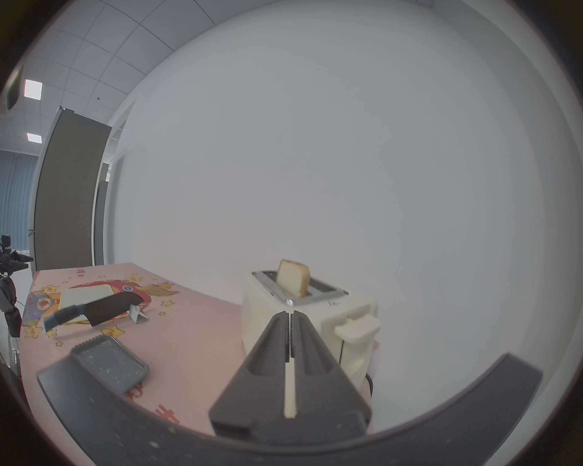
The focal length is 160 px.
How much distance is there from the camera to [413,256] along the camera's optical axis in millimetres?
319

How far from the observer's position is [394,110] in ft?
1.118

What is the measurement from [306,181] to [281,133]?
184 mm

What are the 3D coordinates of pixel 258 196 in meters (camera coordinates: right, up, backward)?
(-0.096, 0.101, -0.446)

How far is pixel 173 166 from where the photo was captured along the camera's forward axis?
575 millimetres

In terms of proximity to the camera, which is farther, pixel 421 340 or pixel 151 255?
pixel 151 255

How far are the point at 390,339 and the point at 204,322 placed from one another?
48.4 cm

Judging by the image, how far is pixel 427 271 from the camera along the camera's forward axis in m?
0.304

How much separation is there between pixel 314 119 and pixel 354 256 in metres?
0.404

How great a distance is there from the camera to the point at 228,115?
0.496m

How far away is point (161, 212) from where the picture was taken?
584 mm

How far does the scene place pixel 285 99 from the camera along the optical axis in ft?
1.407

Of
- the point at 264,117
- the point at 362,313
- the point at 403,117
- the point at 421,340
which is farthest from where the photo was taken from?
the point at 264,117

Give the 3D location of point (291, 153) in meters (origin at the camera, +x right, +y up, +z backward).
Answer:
(-0.001, 0.225, -0.425)

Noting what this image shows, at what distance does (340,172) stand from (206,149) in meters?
0.503

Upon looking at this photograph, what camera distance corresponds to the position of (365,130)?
0.367 metres

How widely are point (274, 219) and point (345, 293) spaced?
0.287 meters

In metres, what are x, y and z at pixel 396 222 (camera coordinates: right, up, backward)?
(0.251, 0.022, -0.337)

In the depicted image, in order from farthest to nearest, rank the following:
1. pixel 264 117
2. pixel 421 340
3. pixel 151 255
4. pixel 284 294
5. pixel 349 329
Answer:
pixel 151 255
pixel 264 117
pixel 421 340
pixel 284 294
pixel 349 329

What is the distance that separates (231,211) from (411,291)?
21.58 inches

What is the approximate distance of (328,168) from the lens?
1.291ft

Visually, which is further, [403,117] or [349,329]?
[403,117]

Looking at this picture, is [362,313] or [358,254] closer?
[362,313]
